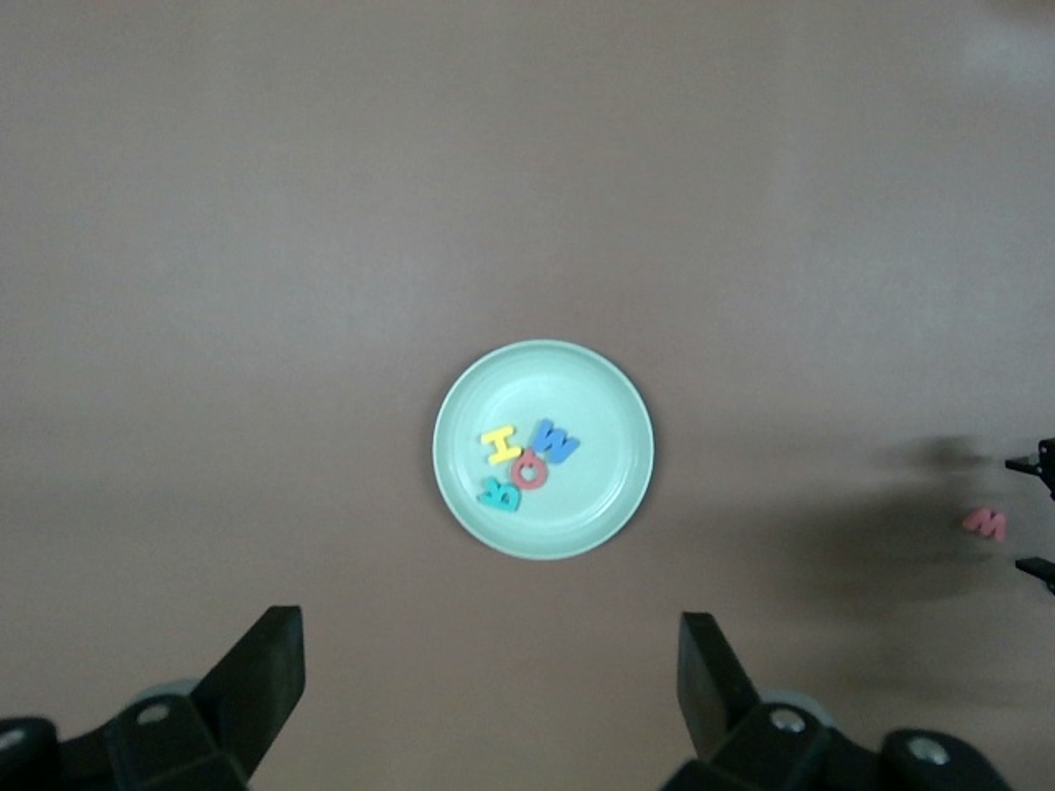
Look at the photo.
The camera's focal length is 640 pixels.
Width-wise, the mint green plate @ (617,493) comes in at 20.0cm.
As the crow flies, the red letter @ (983,523) to the mint green plate @ (617,493) is 34.0cm.
